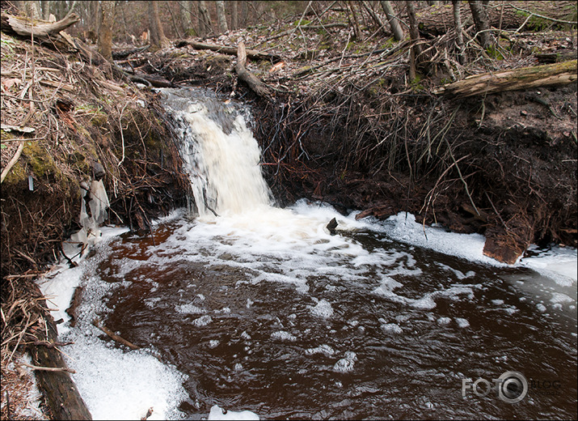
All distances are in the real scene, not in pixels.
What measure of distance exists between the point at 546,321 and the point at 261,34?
36.2 feet

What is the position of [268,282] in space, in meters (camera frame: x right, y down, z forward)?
(-0.24, 0.85, 3.79)

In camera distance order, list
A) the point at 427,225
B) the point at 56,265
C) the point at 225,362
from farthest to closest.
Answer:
the point at 427,225
the point at 56,265
the point at 225,362

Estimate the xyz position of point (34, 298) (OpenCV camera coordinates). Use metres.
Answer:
(-2.16, 0.74, 2.71)

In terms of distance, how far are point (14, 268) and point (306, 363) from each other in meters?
2.80

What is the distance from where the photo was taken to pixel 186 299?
3.43 m

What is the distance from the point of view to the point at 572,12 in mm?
5359

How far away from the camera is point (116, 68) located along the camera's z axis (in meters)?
5.96

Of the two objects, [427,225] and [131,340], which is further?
[427,225]

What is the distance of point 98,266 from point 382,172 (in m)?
4.49

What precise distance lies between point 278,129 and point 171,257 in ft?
10.2

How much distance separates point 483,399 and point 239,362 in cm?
189

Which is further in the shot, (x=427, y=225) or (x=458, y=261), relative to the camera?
(x=427, y=225)

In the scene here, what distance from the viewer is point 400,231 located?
17.3 ft

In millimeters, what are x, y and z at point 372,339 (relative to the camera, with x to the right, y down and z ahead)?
(766, 1186, 2938)

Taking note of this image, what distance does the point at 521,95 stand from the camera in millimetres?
4555

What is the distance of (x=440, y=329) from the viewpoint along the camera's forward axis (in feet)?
10.1

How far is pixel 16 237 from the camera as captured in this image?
2.97 m

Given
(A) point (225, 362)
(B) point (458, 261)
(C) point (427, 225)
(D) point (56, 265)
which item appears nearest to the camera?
(A) point (225, 362)

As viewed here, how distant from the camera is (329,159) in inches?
232

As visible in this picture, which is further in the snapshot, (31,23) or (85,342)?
(31,23)

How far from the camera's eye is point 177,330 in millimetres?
2988

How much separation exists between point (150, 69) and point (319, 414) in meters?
9.24
